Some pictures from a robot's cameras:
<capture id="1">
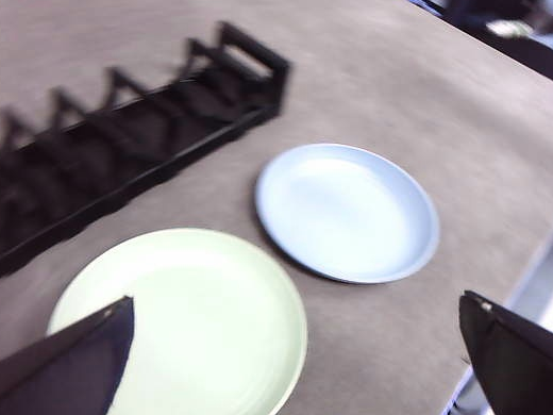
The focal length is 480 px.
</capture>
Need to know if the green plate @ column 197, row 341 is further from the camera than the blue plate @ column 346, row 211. no
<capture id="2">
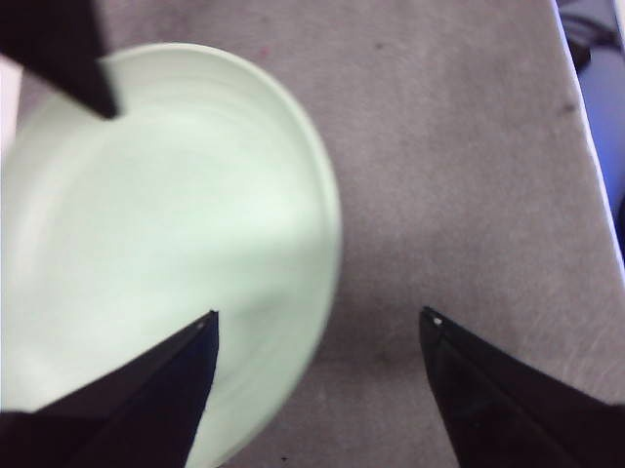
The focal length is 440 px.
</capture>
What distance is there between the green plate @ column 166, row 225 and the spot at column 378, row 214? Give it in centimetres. 17.0 cm
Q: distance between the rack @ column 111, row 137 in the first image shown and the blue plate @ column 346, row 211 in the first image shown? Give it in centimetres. 25.8 cm
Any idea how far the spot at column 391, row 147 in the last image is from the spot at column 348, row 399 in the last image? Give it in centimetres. 19.6 cm
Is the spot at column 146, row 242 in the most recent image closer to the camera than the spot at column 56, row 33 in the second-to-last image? yes
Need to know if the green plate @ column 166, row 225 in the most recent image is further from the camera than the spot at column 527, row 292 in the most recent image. no
